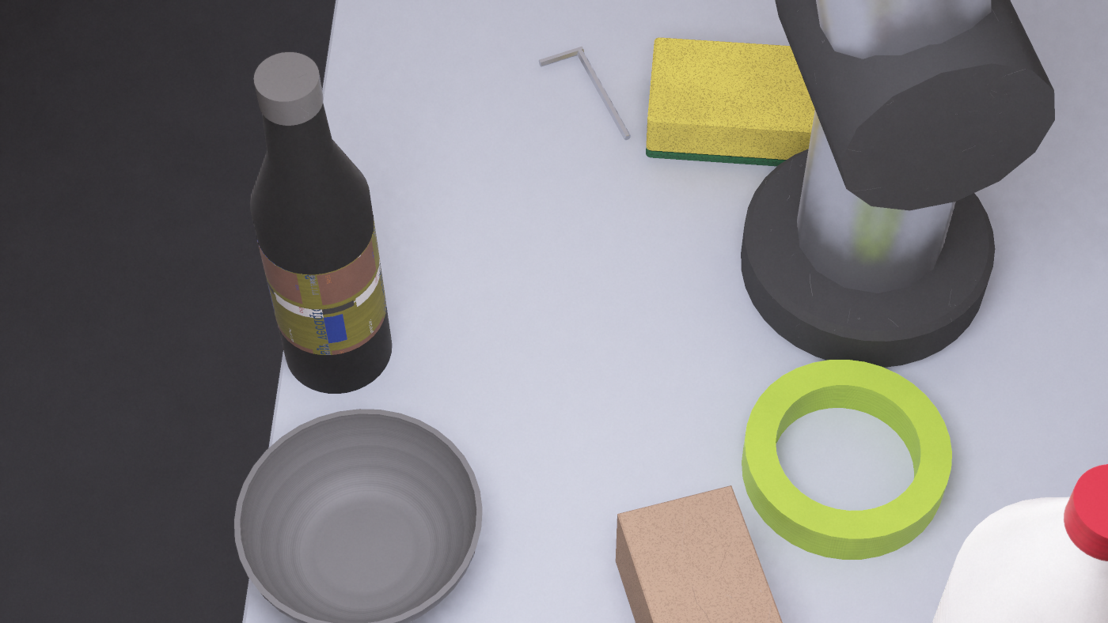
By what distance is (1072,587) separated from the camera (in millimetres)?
672

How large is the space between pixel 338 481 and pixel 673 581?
196 millimetres

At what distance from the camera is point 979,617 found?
0.704 metres

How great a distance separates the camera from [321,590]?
0.974 meters

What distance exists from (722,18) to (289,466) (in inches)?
16.40

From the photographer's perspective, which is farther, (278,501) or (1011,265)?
(1011,265)

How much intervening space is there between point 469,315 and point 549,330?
0.152ft

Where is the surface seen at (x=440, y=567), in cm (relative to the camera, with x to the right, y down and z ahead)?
(-5.8, 13.2, 97.4)

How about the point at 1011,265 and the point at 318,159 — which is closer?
the point at 318,159

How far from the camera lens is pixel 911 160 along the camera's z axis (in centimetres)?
91.0

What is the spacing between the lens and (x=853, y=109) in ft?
2.895

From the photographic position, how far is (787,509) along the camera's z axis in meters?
0.976

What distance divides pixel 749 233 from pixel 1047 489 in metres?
0.213

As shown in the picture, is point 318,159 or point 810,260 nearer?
point 318,159

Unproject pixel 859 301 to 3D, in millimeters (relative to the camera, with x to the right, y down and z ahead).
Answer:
(166, -5, 1034)

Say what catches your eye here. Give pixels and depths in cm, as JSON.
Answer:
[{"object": "hex key", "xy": [595, 82], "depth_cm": 116.3}, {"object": "bottle", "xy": [316, 236], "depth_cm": 92.7}]

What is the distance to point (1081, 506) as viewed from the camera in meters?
0.653

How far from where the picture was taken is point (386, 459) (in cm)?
100.4
